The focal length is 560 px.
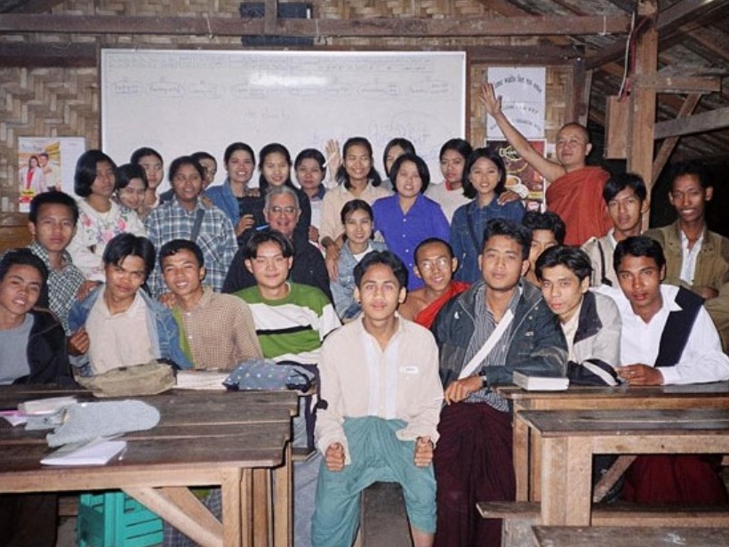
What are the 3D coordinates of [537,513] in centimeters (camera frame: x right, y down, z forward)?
(72, 100, 239)

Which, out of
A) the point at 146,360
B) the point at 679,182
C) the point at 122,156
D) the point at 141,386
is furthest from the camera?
the point at 122,156

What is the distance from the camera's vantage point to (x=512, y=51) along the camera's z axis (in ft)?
19.6

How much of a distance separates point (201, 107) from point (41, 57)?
169 cm

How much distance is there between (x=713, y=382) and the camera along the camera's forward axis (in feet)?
9.45

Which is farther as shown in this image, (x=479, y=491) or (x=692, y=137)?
(x=692, y=137)

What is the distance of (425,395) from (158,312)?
149 cm

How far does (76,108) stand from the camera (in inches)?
227

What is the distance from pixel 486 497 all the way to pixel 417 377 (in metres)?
0.66

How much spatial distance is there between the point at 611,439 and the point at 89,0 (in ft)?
20.5

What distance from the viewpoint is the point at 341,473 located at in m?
2.60

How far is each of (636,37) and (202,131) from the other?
4.05 m

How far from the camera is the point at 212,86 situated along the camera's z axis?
568 cm

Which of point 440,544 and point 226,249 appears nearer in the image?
point 440,544

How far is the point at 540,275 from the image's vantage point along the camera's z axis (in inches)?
121

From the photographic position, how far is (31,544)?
2.77m

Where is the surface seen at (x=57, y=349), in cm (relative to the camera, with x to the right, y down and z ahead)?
(-166, 41, 299)

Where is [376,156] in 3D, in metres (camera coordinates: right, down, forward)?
(0.12, -1.25, 5.98)

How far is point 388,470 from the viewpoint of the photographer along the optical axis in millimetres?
2662

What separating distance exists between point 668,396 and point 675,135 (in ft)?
9.46

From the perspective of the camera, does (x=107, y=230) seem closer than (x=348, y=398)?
No

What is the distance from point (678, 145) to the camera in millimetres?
7169

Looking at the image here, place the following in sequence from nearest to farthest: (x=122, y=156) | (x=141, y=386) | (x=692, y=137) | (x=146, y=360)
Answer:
1. (x=141, y=386)
2. (x=146, y=360)
3. (x=122, y=156)
4. (x=692, y=137)
